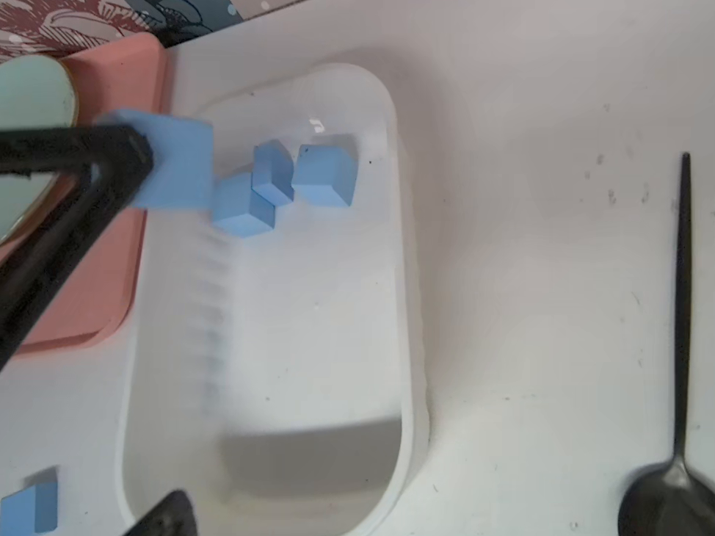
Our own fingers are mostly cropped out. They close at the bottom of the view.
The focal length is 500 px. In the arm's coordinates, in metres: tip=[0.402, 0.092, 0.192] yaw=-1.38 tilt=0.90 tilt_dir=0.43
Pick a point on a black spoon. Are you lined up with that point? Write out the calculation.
Black spoon: pixel (669, 475)
Where the gripper would land if lowered straight down: (529, 481)
Offset right in the picture ≈ 0.066 m
Offset up in the picture ≈ 0.004 m
Picture right, in the arm's axes = (cos(yaw), sin(yaw)) = (cos(-1.38), sin(-1.38)) = (0.190, -0.982)
Picture up, in the arm's axes = (-sin(yaw), cos(yaw)) = (0.982, 0.190)
Move = offset right × picture right + offset up × picture up = 0.066 × (0.190, -0.982) + 0.004 × (0.982, 0.190) = (0.016, -0.064) m
New position = tip + move = (0.402, 0.092) + (0.016, -0.064) = (0.418, 0.028) m
Length of the move = √(0.016² + (-0.064)²) = 0.066 m
Lined up (within 0.02 m)? 0.066 ≥ 0.02, so no
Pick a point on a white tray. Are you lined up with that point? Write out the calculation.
White tray: pixel (277, 387)
Where the gripper would land if lowered straight down: (529, 481)
Offset right in the picture ≈ -0.153 m
Offset up in the picture ≈ 0.047 m
Picture right, in the arm's axes = (cos(yaw), sin(yaw)) = (cos(-1.38), sin(-1.38)) = (0.190, -0.982)
Picture up, in the arm's axes = (-sin(yaw), cos(yaw)) = (0.982, 0.190)
Move = offset right × picture right + offset up × picture up = -0.153 × (0.190, -0.982) + 0.047 × (0.982, 0.190) = (0.017, 0.159) m
New position = tip + move = (0.402, 0.092) + (0.017, 0.159) = (0.419, 0.251) m
Length of the move = √(0.017² + 0.159²) = 0.160 m
Lined up (within 0.02 m)? 0.160 ≥ 0.02, so no
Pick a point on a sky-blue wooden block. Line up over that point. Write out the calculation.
Sky-blue wooden block: pixel (32, 506)
Where the gripper would land if lowered straight down: (529, 481)
Offset right in the picture ≈ -0.320 m
Offset up in the picture ≈ -0.021 m
Picture right, in the arm's axes = (cos(yaw), sin(yaw)) = (cos(-1.38), sin(-1.38)) = (0.190, -0.982)
Picture up, in the arm's axes = (-sin(yaw), cos(yaw)) = (0.982, 0.190)
Move = offset right × picture right + offset up × picture up = -0.320 × (0.190, -0.982) + (-0.021) × (0.982, 0.190) = (-0.081, 0.310) m
New position = tip + move = (0.402, 0.092) + (-0.081, 0.310) = (0.321, 0.402) m
Length of the move = √((-0.081)² + 0.310²) = 0.320 m
Lined up to begin with (within 0.02 m)? 0.320 ≥ 0.02, so no
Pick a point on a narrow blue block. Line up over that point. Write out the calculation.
Narrow blue block: pixel (326, 169)
Where the gripper would land if lowered straight down: (529, 481)
Offset right in the picture ≈ -0.112 m
Offset up in the picture ≈ 0.167 m
Picture right, in the arm's axes = (cos(yaw), sin(yaw)) = (cos(-1.38), sin(-1.38)) = (0.190, -0.982)
Picture up, in the arm's axes = (-sin(yaw), cos(yaw)) = (0.982, 0.190)
Move = offset right × picture right + offset up × picture up = -0.112 × (0.190, -0.982) + 0.167 × (0.982, 0.190) = (0.143, 0.142) m
New position = tip + move = (0.402, 0.092) + (0.143, 0.142) = (0.545, 0.234) m
Length of the move = √(0.143² + 0.142²) = 0.202 m
Lined up to begin with (within 0.02 m)? 0.202 ≥ 0.02, so no
